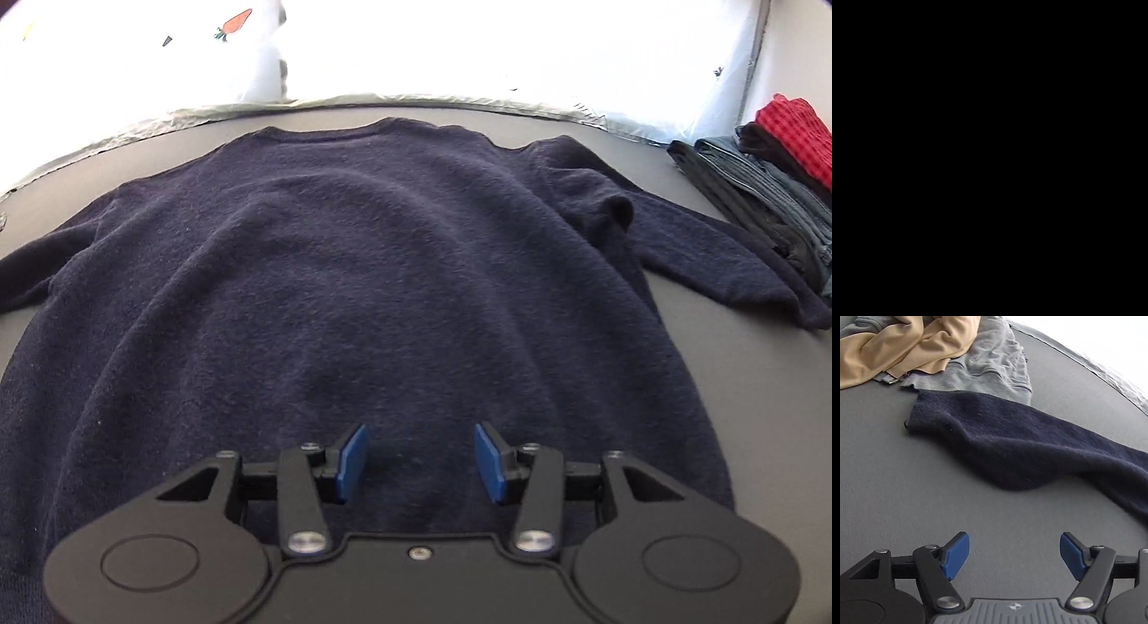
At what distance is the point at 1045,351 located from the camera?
519 mm

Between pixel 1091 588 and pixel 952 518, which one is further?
pixel 952 518

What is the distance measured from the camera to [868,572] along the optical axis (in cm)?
7.9

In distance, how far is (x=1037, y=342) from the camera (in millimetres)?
546

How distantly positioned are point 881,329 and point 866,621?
13.98 inches

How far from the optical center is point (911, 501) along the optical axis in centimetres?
19.2

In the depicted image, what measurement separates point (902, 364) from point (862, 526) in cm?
22.7

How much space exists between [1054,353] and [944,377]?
367 millimetres

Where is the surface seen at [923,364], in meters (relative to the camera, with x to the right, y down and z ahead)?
(-0.104, -0.152, 0.289)

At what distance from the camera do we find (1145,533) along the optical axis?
9.72 inches

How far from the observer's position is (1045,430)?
11.17 inches

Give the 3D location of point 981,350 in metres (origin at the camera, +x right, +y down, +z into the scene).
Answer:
(-0.026, -0.205, 0.350)

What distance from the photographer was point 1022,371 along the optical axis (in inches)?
14.65

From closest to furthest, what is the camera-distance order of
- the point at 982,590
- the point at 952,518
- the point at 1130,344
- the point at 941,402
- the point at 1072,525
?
1. the point at 982,590
2. the point at 952,518
3. the point at 1072,525
4. the point at 941,402
5. the point at 1130,344

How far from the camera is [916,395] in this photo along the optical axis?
27.8 centimetres

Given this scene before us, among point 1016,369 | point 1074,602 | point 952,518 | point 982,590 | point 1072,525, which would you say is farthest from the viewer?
point 1016,369

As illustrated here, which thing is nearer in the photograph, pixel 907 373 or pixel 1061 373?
pixel 907 373

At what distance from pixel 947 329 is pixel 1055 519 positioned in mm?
302

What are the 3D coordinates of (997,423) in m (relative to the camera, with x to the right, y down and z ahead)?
(0.004, -0.055, 0.264)

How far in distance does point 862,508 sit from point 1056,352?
1.910 ft

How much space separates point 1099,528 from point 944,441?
199 millimetres

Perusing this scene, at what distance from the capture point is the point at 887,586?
0.209 feet

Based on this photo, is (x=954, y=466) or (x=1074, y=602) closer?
(x=1074, y=602)
